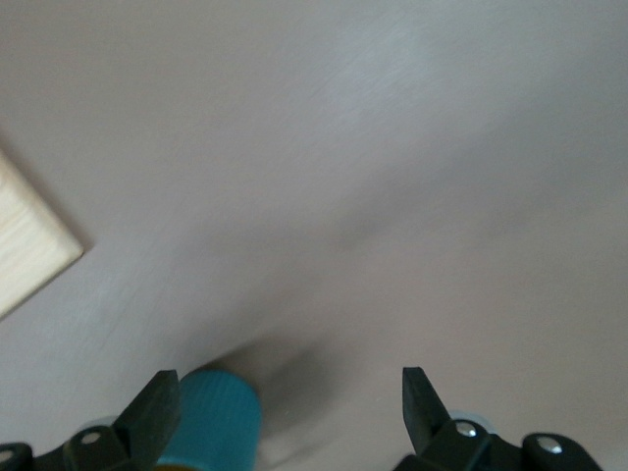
How far sideways, vertically and forward or back is the cutting board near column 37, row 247 from the tool tip? Reply in plain English. -> Using the gripper's own axes, the move from the fingertips to the cutting board is 18.2cm left, 4.1cm up and 10.5cm forward.
